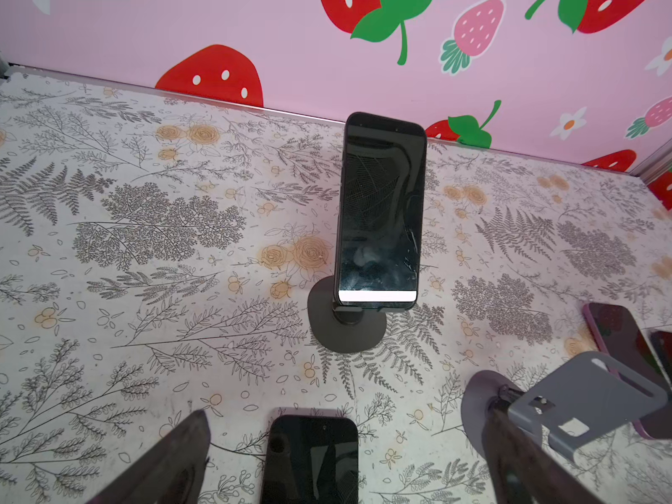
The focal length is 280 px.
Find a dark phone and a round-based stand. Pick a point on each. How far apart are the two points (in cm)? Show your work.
Dark phone: at (313, 447), depth ≈ 21.9 cm
Round-based stand: at (346, 331), depth ≈ 27.4 cm
Gap across the image ≈ 7.5 cm
Depth gap = 27.4 − 21.9 = 5.5 cm
Total distance = √(gap across the image² + depth gap²) = √(7.5² + 5.5²) = 9.3 cm
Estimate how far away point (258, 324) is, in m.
0.26
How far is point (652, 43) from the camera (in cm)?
44.9
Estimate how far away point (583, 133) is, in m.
0.55
